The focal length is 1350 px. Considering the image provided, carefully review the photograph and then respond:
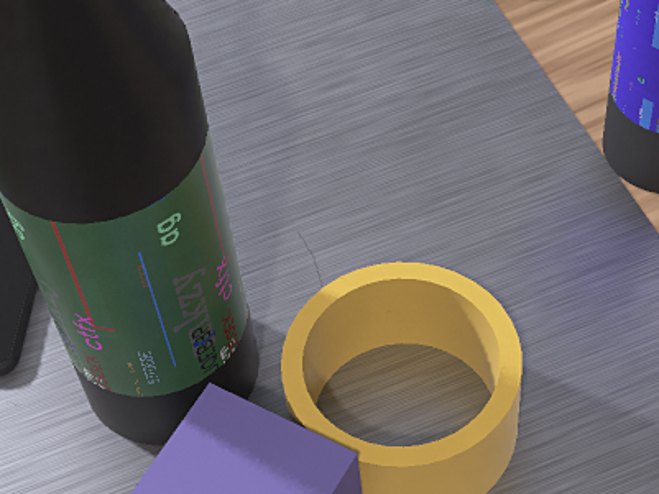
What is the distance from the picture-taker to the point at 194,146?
44.4 cm

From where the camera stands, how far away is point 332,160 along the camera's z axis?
64.3 cm

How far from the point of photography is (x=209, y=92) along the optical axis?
67.6 cm

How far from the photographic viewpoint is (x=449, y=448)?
0.492m

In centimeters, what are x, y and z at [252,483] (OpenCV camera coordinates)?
(-2.8, 8.5, 48.2)

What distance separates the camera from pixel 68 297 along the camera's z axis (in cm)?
47.8

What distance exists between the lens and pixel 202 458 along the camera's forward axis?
0.489 meters

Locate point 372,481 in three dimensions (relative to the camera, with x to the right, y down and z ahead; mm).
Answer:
(16, 88, 502)

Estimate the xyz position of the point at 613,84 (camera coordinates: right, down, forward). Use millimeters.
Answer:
(125, -72, 594)

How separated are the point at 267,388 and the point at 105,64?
0.684 feet

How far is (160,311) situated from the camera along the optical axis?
482 mm

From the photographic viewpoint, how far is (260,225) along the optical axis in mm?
622

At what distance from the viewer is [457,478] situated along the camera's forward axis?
506 millimetres
